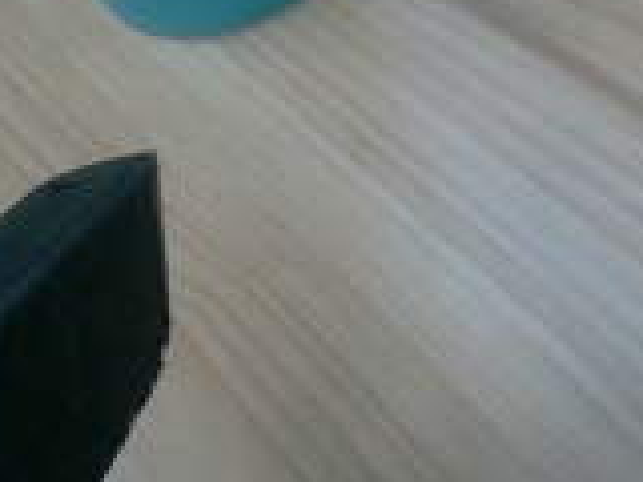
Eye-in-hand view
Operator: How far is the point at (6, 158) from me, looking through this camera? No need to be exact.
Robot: 19 cm
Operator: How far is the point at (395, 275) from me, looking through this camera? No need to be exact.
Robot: 16 cm
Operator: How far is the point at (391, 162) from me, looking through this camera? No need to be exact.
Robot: 17 cm
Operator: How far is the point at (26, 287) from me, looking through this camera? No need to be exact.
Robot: 7 cm
